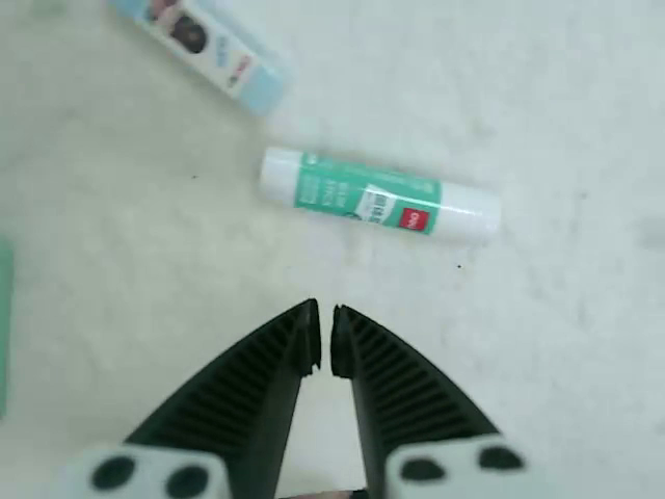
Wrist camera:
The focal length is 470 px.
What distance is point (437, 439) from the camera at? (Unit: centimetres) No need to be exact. Approximately 8 cm
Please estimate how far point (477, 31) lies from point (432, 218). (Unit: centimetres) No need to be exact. Approximately 6 cm
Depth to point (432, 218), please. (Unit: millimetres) Approximately 161 mm
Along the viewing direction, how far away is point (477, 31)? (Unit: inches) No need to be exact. Approximately 6 in
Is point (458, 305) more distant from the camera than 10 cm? Yes
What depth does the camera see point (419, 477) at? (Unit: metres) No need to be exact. Approximately 0.07 m
